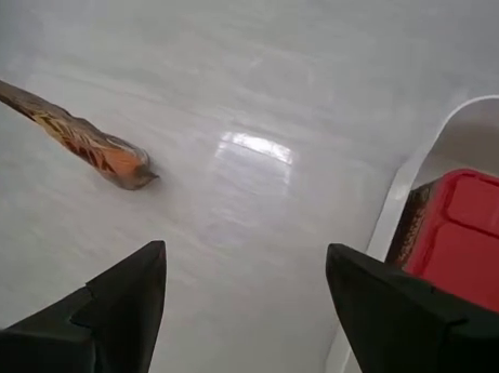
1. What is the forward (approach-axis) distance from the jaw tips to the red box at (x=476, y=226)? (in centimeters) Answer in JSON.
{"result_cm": 4.4}
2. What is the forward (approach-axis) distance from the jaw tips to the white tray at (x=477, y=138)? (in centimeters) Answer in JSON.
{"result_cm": 10.4}
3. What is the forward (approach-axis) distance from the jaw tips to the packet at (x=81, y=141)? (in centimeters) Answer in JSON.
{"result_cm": 10.8}
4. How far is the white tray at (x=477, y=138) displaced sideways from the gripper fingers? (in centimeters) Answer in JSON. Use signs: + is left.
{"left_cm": -14.1}
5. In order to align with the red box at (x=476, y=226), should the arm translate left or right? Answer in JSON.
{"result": "right"}
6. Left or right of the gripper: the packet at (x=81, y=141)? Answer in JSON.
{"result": "left"}
